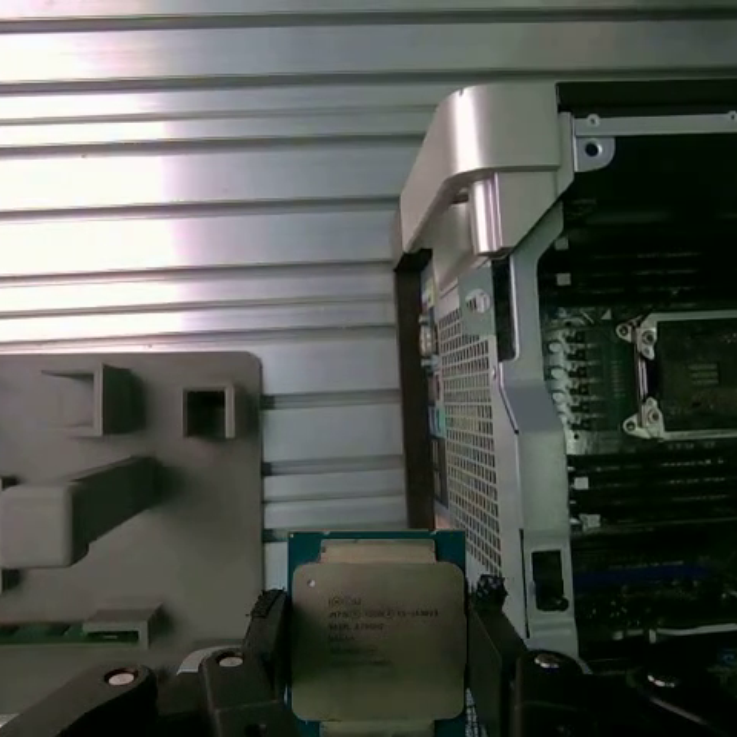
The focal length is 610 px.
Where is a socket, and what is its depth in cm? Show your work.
Position in the image: (699, 375)
Edge pixels: (704, 319), (709, 428)
Size in the image = √((709 - 704)² + (428 - 319)²) = 109 px
Actual size ≈ 6.5 cm
Distance from the camera = focal length × actual size / size in the image = 610 × 6.5 / 109 = 36.4 cm
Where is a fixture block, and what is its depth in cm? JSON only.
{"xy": [52, 507], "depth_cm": 21.8}
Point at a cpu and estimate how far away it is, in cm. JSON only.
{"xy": [380, 636], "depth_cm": 14.9}
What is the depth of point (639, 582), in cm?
33.3
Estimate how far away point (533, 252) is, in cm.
22.0
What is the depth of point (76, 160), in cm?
36.8
